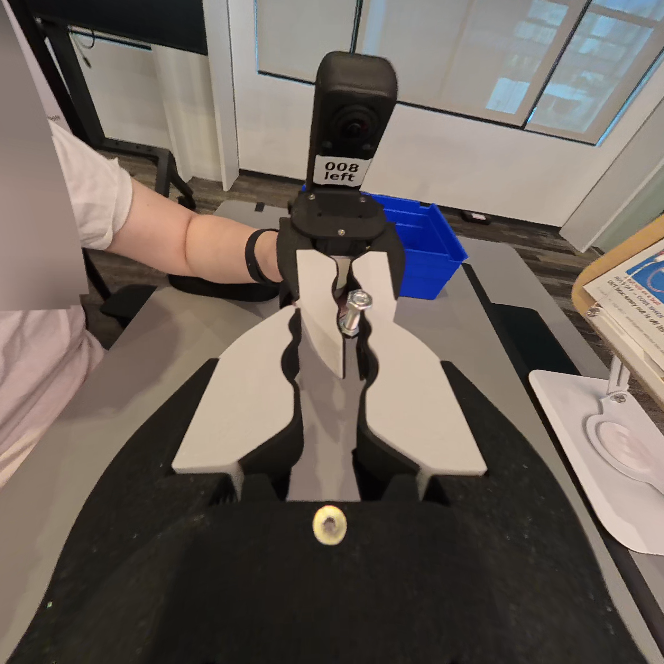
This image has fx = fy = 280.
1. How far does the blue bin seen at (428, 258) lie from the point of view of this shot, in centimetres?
45.0
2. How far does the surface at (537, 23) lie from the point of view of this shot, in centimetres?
194.9
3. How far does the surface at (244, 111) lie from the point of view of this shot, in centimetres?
229.4
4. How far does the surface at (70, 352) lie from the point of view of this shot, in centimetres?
34.3
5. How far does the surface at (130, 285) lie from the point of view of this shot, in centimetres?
58.9
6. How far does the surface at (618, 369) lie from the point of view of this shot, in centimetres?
36.1
